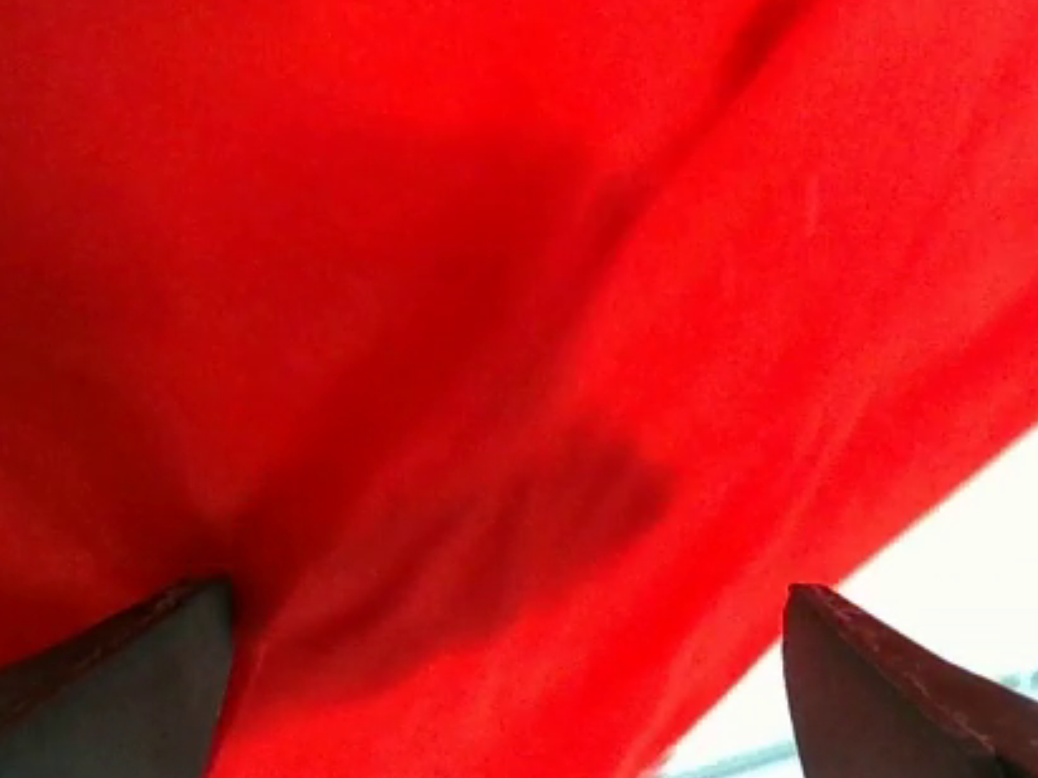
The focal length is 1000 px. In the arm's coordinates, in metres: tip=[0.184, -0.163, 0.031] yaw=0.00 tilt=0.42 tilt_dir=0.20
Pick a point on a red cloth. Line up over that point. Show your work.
Red cloth: at (513, 274)
Spot straight below the gripper: (460, 522)
Offset right in the image ≈ 0.011 m
Offset up in the image ≈ 0.044 m
Image right, in the arm's axes = (cos(yaw), sin(yaw)) = (cos(0.00), sin(0.00)) = (1.000, 0.000)
Image up, in the arm's axes = (-sin(yaw), cos(yaw)) = (0.000, 1.000)
Move = offset right · image right + offset up · image up = 0.011 · (1.000, 0.000) + 0.044 · (0.000, 1.000) = (0.011, 0.044) m
New position = tip + move = (0.184, -0.163) + (0.011, 0.044) = (0.195, -0.119) m
Length of the move = √(0.011² + 0.044²) = 0.045 m
Lined up already (within 0.02 m)? 0.045 ≥ 0.02, so no
